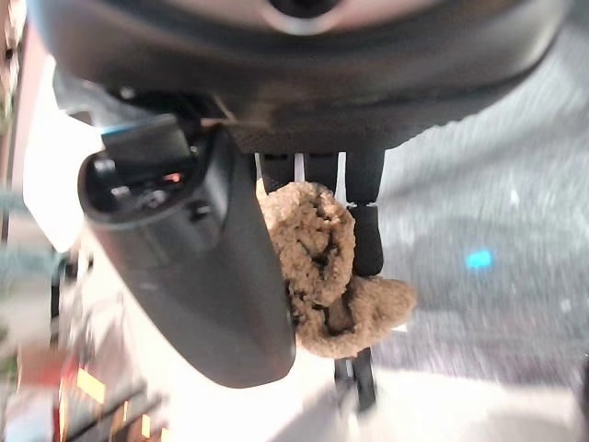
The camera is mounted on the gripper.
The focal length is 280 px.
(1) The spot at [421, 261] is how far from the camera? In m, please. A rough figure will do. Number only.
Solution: 0.44
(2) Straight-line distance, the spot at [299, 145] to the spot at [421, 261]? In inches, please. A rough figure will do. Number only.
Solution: 17
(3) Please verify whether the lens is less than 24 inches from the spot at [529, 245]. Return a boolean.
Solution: True
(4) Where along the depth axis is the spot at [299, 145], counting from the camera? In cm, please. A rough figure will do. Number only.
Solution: 7
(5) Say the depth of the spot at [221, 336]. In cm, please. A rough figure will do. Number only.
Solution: 7
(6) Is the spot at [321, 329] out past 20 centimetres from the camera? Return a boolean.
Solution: False
